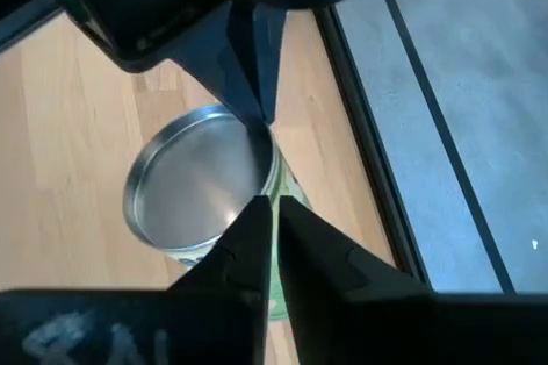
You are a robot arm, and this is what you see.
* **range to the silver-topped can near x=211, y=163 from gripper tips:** 2.3 in
